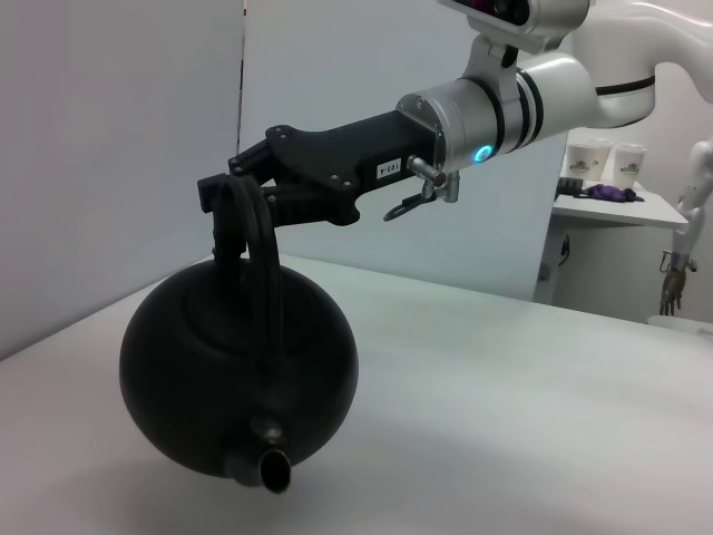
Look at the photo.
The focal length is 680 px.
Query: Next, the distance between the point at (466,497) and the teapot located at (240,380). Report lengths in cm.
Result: approximately 19.4 cm
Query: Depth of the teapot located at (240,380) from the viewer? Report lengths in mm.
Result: approximately 327 mm
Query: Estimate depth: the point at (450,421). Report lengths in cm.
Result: approximately 52.9 cm
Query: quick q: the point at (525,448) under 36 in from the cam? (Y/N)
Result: Y
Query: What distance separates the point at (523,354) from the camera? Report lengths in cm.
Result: approximately 66.6 cm
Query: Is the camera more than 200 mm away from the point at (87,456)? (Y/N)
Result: Y
